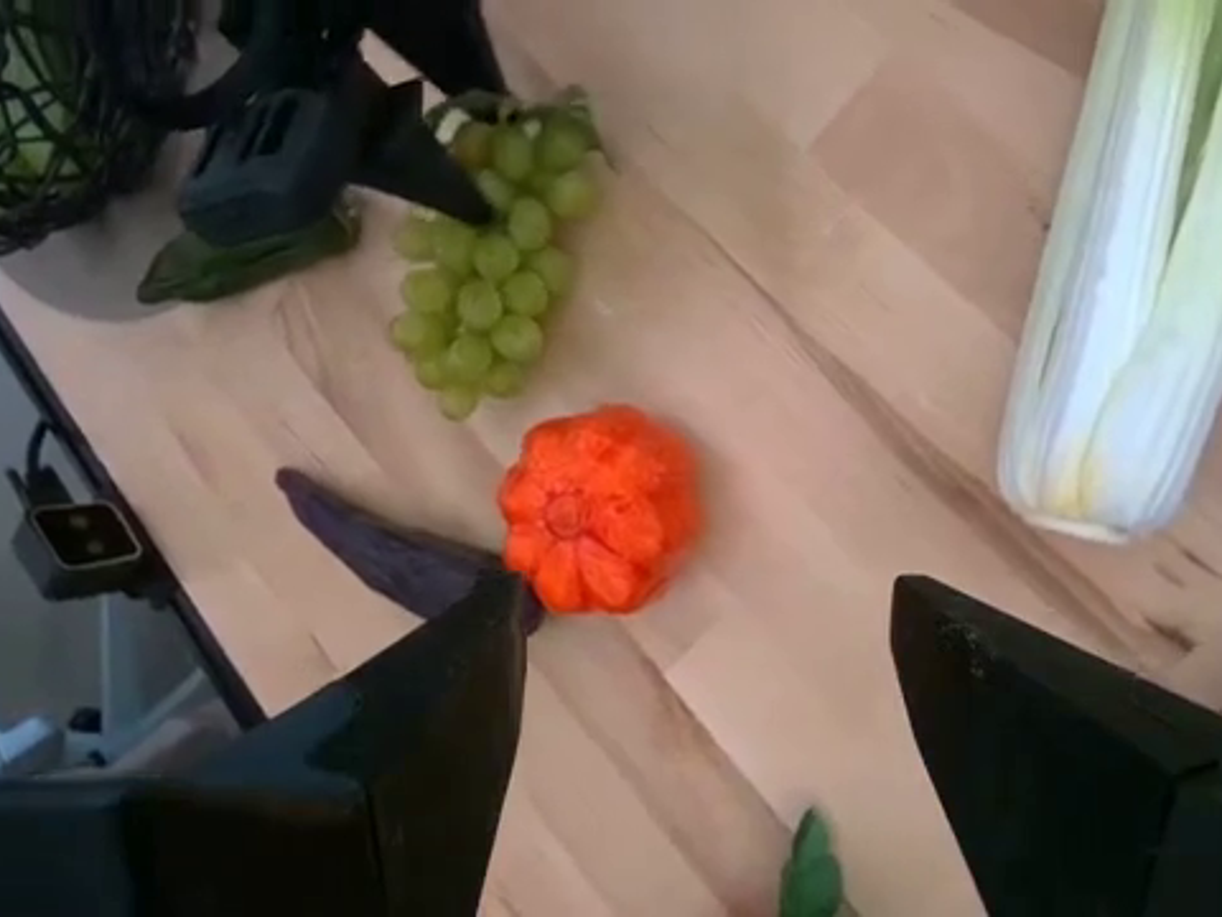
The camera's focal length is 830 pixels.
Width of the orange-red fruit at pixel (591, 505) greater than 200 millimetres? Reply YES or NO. NO
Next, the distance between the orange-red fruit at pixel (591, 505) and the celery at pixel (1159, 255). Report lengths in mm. The actual distance between the orange-red fruit at pixel (591, 505) and the celery at pixel (1159, 255) is close to 187 millimetres.
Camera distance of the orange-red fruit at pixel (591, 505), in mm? The orange-red fruit at pixel (591, 505) is at a depth of 288 millimetres.
